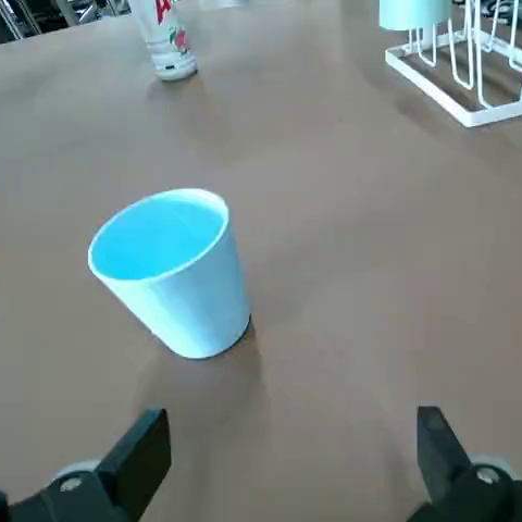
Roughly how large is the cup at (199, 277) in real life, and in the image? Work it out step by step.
True span ≈ 10.0 cm
Endpoints: (127, 207), (247, 324)
Span in the image = sqrt((247 - 127)^2 + (324 - 207)^2) = 168 px
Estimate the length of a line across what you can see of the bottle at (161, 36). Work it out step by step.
True span ≈ 5.9 cm
Endpoints: (146, 43), (183, 28)
Span in the image = sqrt((183 - 146)^2 + (43 - 28)^2) = 40 px
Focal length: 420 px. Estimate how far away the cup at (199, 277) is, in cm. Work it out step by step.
Depth = focal length * true span / span in the image = 420 * 10.0 / 168 = 25.0 cm
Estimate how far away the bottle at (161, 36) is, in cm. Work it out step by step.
Depth = focal length * true span / span in the image = 420 * 5.9 / 40 = 62.0 cm
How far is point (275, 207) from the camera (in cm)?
37.0
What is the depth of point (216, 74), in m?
0.636
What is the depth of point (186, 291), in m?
0.217
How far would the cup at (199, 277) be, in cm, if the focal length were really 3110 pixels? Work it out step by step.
Depth = focal length * true span / span in the image = 3110 * 10.0 / 168 = 185.1 cm
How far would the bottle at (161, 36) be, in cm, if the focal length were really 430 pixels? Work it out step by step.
Depth = focal length * true span / span in the image = 430 * 5.9 / 40 = 63.4 cm
